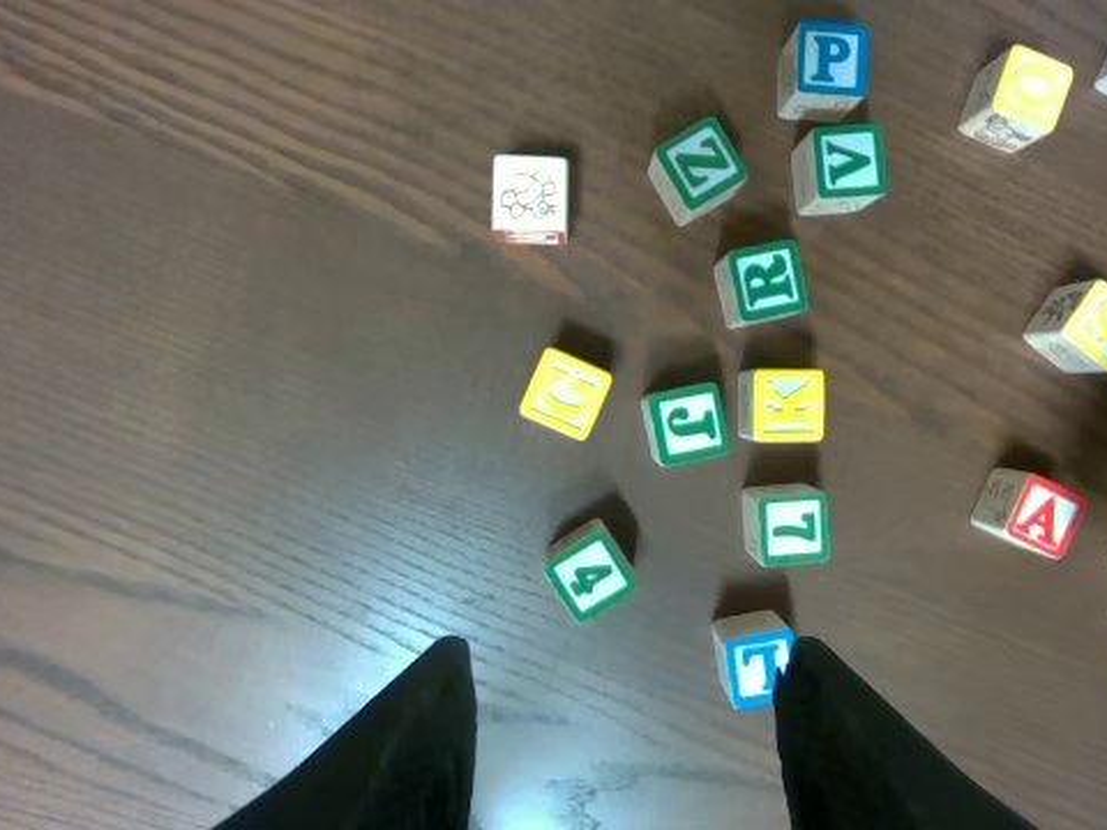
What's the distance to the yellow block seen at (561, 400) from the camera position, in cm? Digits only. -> 30.6
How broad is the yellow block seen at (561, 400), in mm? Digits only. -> 31
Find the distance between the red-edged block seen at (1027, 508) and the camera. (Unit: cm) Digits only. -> 32.2
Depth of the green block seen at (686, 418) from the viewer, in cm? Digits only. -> 31.0
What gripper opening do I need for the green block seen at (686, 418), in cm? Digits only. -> 3.3
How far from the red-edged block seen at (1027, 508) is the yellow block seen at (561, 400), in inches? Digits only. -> 8.1
